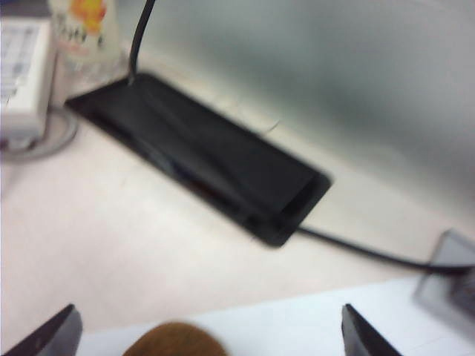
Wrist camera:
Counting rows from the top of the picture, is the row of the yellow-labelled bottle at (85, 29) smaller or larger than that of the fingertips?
Smaller
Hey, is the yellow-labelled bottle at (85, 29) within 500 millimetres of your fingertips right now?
Yes
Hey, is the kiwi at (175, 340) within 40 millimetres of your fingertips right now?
No
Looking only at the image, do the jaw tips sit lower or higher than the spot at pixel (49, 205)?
Lower
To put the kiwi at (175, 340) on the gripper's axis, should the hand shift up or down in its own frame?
Down
